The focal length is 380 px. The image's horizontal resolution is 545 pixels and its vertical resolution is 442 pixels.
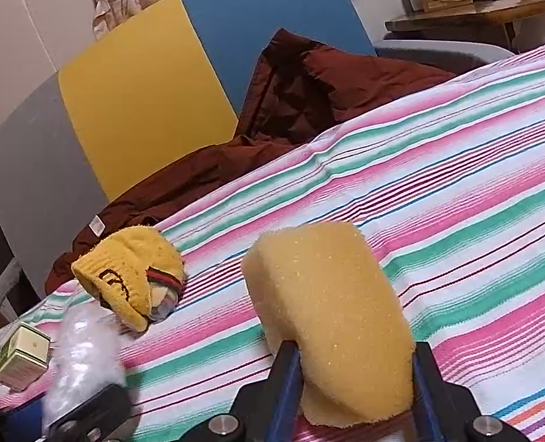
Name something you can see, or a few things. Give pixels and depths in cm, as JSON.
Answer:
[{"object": "dark red jacket", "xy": [300, 96], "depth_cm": 74.2}, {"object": "yellow sponge", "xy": [332, 320], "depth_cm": 10.8}]

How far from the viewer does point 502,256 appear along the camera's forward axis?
0.154m

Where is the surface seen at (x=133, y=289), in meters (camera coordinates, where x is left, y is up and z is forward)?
(0.091, -0.042, 0.232)

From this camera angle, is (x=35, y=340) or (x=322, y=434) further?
(x=35, y=340)

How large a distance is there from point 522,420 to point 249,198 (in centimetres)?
28.4

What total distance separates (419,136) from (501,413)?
0.809ft

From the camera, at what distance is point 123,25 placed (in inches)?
33.10

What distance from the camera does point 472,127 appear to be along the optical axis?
0.272 metres

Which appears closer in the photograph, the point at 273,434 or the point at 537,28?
the point at 273,434

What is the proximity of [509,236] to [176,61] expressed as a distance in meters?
0.866

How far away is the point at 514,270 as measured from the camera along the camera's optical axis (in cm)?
14.3

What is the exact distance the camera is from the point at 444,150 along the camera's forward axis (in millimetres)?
258

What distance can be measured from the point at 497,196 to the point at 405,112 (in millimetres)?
181

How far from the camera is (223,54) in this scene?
84.7 centimetres

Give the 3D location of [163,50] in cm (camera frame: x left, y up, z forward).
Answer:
(28.1, 41.3, 84.4)

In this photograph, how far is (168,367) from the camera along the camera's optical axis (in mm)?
202

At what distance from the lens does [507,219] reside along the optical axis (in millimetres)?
172

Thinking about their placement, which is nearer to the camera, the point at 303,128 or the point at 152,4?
the point at 303,128
